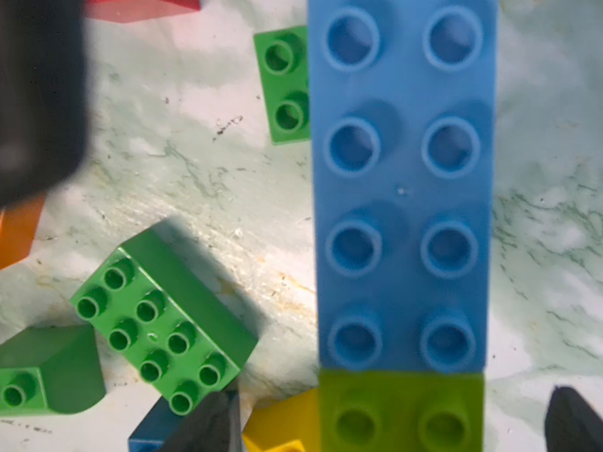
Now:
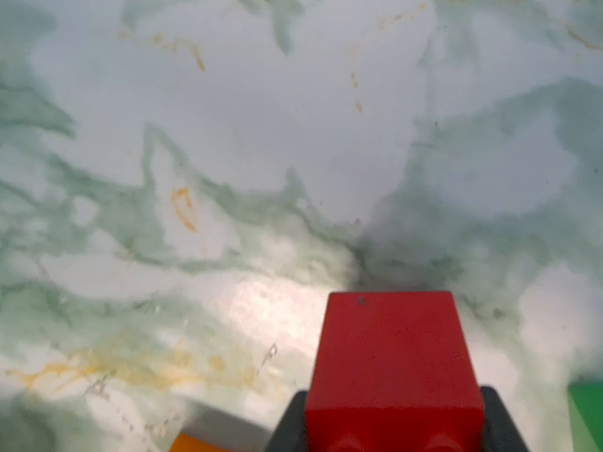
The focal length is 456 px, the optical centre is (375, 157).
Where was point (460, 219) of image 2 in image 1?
out of view
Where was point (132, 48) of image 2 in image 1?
out of view
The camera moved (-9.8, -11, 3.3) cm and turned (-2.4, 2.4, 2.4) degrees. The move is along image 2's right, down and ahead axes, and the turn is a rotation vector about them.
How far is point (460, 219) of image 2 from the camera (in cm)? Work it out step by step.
In image 1: out of view, so can't triangulate
Depth ≈ 12.6 cm
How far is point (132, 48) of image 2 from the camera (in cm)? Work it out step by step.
In image 1: out of view, so can't triangulate
Depth ≈ 11.8 cm
